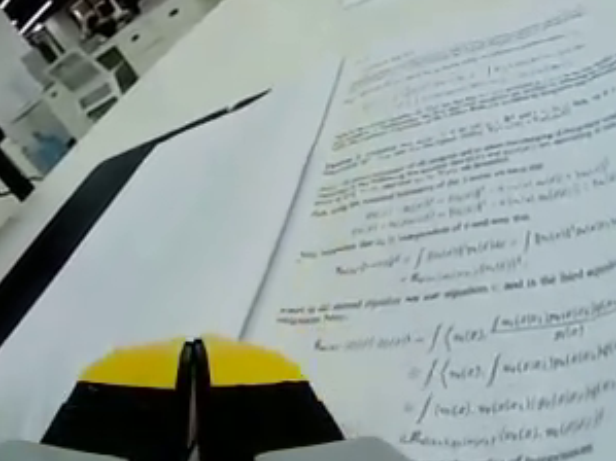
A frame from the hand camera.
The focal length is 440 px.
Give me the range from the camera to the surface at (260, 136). 25 centimeters
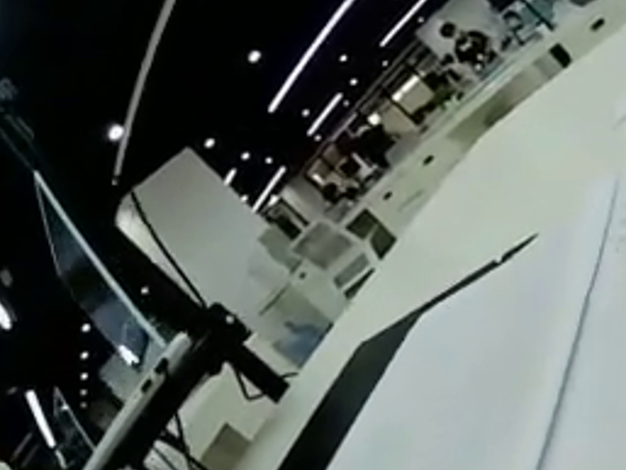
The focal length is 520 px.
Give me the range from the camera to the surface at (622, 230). 19 centimeters
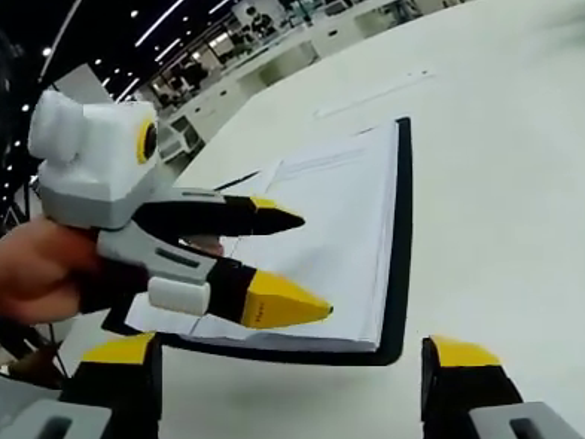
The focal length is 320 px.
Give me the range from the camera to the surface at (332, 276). 25 centimeters
